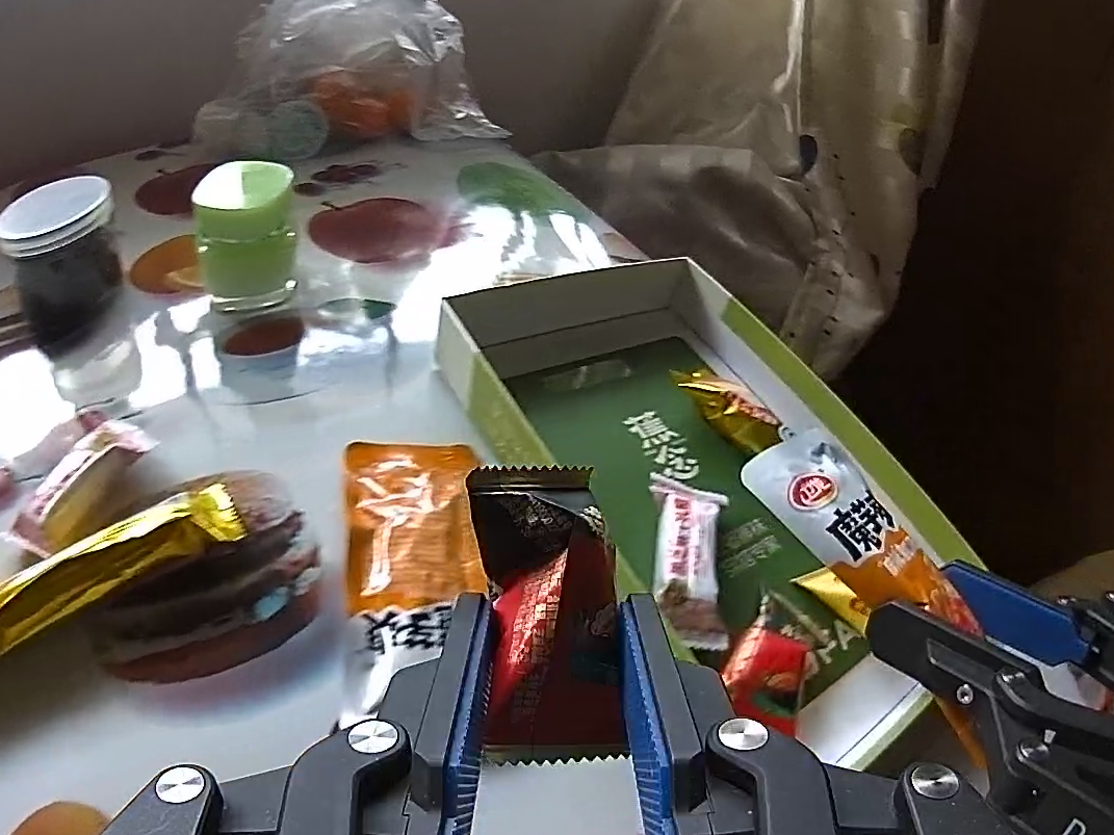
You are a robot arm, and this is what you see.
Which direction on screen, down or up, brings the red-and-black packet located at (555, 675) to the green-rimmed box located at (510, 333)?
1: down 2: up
2
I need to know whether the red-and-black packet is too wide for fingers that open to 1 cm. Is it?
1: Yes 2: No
1
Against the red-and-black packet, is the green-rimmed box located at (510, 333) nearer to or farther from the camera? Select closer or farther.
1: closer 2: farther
2
